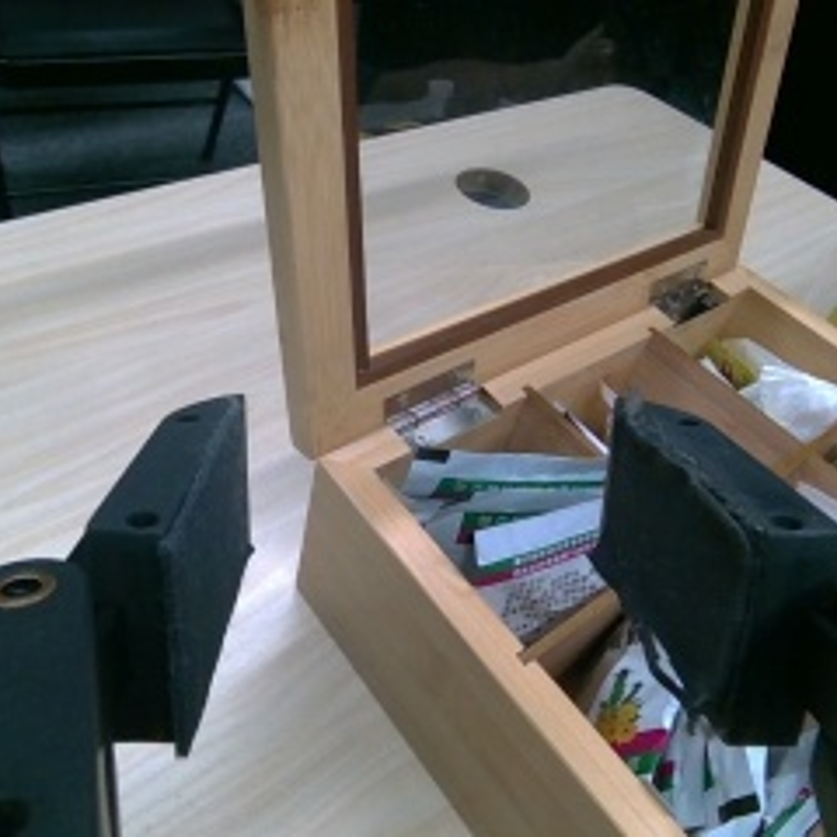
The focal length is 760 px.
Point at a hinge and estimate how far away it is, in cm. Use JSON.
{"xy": [444, 406], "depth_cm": 24.6}
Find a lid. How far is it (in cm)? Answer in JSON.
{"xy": [510, 144], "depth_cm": 23.3}
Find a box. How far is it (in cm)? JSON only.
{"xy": [570, 322], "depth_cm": 27.4}
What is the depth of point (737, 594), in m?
0.07
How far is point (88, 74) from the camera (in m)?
1.04
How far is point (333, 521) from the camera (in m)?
0.23
